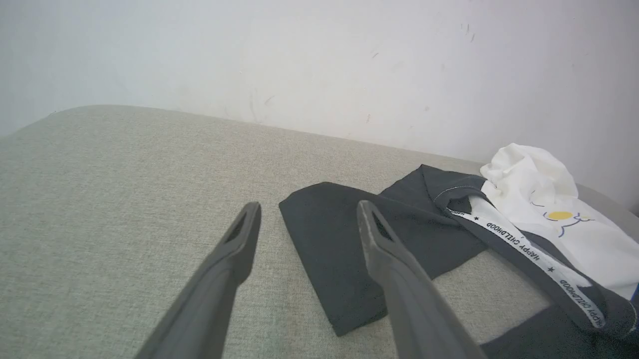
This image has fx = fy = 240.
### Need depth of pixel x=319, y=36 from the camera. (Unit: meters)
approximately 0.468 meters

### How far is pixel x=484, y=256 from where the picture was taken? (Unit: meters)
approximately 0.239 meters

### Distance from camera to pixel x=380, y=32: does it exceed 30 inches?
no

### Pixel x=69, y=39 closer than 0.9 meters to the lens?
yes

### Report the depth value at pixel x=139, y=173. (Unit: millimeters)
approximately 249 millimeters

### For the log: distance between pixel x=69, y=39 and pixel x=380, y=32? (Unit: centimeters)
approximately 61.8 centimeters

